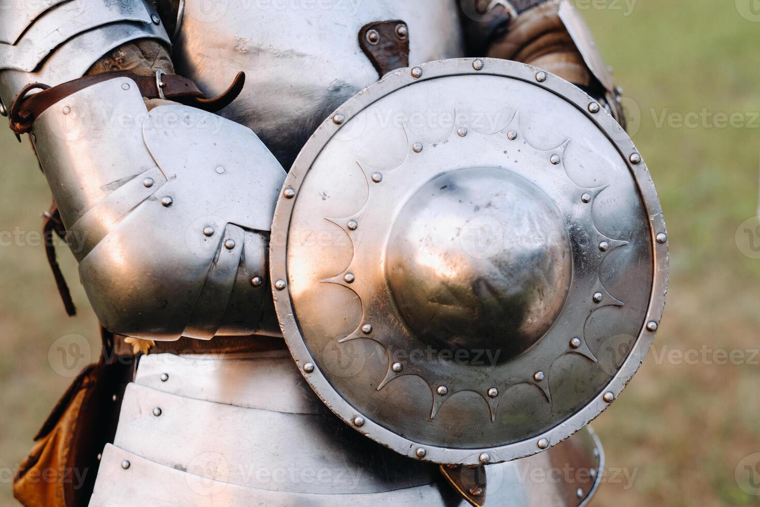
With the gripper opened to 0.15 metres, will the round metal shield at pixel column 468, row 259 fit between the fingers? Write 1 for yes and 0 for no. 0
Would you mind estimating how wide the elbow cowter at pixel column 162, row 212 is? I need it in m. 0.168 metres
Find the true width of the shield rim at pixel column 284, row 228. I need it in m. 0.309 metres
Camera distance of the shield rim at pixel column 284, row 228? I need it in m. 0.860 metres
